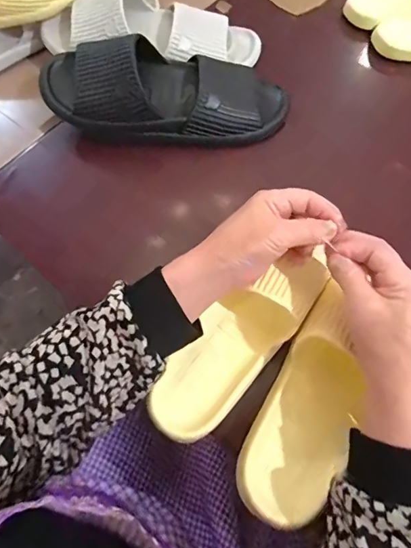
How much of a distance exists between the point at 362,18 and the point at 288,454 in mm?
631

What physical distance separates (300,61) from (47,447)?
592 millimetres

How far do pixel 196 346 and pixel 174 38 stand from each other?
420mm

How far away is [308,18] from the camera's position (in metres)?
0.671

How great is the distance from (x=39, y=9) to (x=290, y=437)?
2.034 feet

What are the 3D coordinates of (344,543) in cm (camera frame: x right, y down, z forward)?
(10.5, 19.9, 36.6)

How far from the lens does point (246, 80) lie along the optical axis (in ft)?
1.821

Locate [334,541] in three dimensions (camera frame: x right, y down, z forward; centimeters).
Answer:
(9.9, 20.1, 37.2)

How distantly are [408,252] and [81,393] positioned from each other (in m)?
0.414

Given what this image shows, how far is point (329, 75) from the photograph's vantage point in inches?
24.13

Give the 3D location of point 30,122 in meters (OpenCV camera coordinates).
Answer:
(-0.249, -0.217, 0.584)

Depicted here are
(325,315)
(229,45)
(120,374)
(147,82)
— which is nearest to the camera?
(120,374)

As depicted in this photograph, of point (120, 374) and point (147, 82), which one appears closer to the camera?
point (120, 374)

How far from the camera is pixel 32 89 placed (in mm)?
609

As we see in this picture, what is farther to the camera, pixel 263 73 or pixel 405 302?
pixel 263 73

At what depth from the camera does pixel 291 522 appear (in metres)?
0.397

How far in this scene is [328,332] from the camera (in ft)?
1.356

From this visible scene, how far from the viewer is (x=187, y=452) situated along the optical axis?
2.069 feet

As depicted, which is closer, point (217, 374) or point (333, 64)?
point (217, 374)

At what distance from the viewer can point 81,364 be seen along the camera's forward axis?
0.364 meters

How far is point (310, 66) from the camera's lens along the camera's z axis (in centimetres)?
61.6

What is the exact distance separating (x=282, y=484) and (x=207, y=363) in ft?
0.392

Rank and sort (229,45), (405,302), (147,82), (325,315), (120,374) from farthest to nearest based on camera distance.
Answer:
(229,45) > (147,82) > (325,315) > (120,374) > (405,302)
